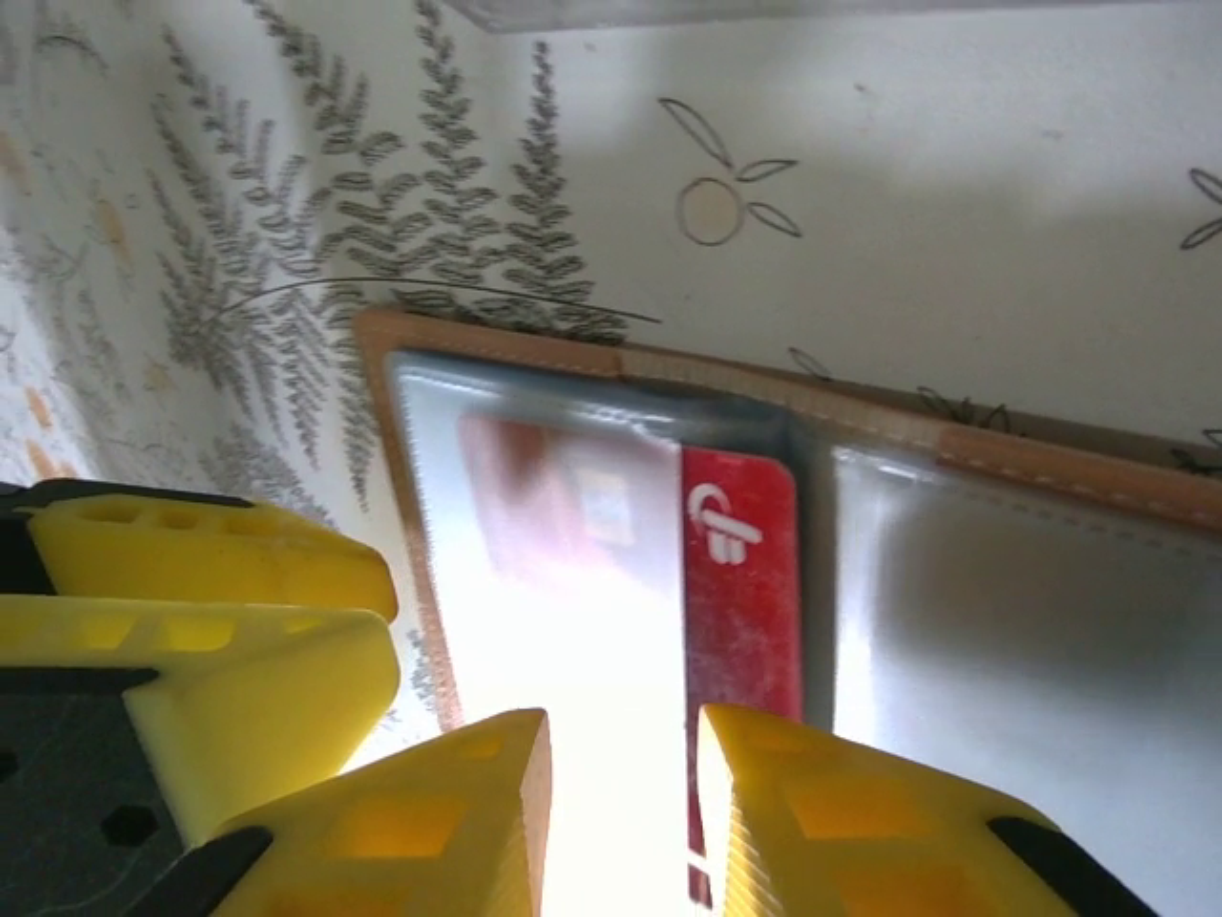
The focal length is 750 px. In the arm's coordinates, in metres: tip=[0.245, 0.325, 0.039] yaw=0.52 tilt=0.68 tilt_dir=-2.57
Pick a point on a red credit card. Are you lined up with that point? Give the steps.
Red credit card: at (737, 575)
Where the gripper would land, going straight down: (710, 656)
Offset right in the image: about 0.004 m
Offset up in the image: about 0.016 m
Image right, in the arm's axes = (cos(yaw), sin(yaw)) = (cos(0.52), sin(0.52)) = (0.868, 0.497)
Image up, in the arm's axes = (-sin(yaw), cos(yaw)) = (-0.497, 0.868)
Move = offset right * image right + offset up * image up = 0.004 * (0.868, 0.497) + 0.016 * (-0.497, 0.868) = (-0.004, 0.016) m
Goal = tip + move = (0.245, 0.325) + (-0.004, 0.016) = (0.241, 0.341) m
Distance to move = sqrt((-0.004)^2 + 0.016^2) = 0.016 m
Lined up (within 0.02 m)? 0.016 < 0.02, so yes
